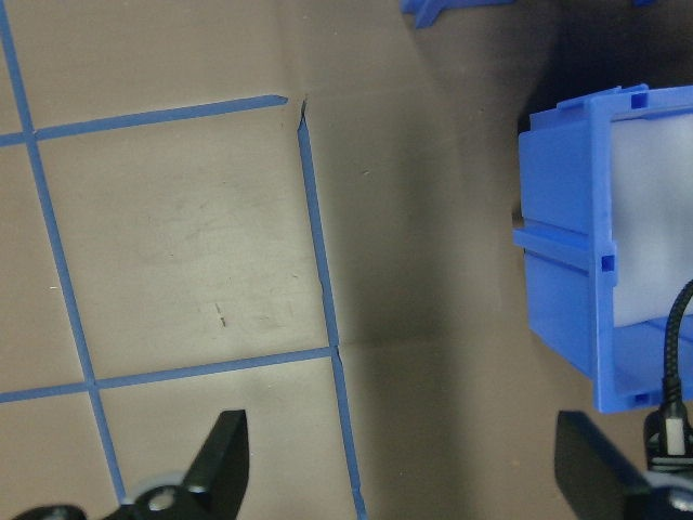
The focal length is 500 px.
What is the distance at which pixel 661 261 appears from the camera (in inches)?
17.11

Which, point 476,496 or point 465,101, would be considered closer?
point 465,101

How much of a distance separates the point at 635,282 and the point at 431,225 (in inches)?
7.19

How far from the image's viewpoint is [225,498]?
0.395 ft

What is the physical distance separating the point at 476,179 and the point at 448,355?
171 millimetres

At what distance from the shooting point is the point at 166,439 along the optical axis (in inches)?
19.70

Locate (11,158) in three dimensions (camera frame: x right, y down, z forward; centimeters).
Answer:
(-30.3, -9.1, 44.6)

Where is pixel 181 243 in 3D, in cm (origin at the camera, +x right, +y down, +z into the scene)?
(-15.7, -1.6, 46.3)

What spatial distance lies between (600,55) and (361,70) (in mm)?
209

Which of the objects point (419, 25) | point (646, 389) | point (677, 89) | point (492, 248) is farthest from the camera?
point (492, 248)

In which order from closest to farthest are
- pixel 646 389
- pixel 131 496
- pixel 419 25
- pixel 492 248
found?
pixel 646 389, pixel 419 25, pixel 492 248, pixel 131 496

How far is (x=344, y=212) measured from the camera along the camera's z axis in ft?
1.509

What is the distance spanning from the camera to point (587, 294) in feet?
1.138

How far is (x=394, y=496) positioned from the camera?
1.694ft

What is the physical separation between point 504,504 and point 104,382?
42.2 centimetres

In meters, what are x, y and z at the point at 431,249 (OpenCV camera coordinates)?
(0.075, -0.010, 0.467)

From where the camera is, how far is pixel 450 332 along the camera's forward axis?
0.483 m

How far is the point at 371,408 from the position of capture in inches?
19.58

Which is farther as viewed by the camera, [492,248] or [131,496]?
[131,496]

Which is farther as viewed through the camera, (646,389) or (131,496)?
(131,496)

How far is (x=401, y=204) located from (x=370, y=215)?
29 millimetres

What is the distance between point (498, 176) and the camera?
1.493ft

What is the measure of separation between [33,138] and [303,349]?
1.013ft
